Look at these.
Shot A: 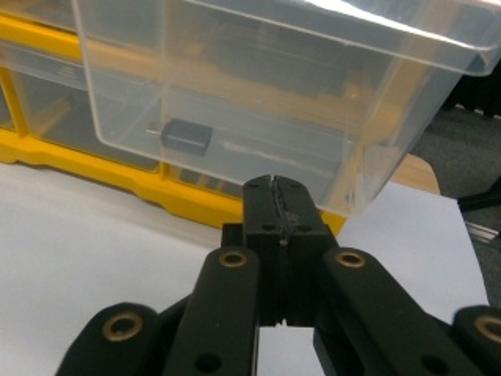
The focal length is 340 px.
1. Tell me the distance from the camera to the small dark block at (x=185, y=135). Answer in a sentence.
As far as I can tell, the small dark block at (x=185, y=135) is 14.1cm from the camera.
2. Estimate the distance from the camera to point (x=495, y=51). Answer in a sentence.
Relative to the camera, point (x=495, y=51) sits at a depth of 7.8cm.
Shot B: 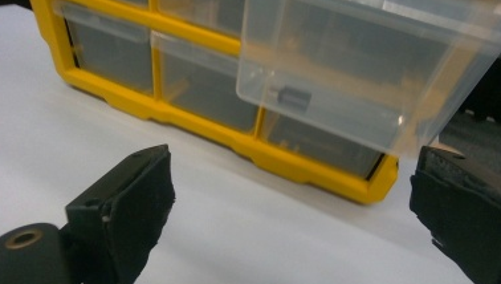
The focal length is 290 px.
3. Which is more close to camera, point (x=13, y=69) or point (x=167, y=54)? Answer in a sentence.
Measured from the camera, the closer of point (x=13, y=69) and point (x=167, y=54) is point (x=167, y=54).
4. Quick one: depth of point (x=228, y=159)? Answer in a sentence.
The distance from the camera to point (x=228, y=159) is 30.6cm.
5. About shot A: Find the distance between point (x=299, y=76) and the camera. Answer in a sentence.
Point (x=299, y=76) sits 18.8cm from the camera.
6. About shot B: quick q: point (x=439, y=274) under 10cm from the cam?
Nope.
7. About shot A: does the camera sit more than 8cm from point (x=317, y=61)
Yep.
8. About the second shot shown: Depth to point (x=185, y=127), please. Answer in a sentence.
Point (x=185, y=127) appears at a camera distance of 33.5cm.
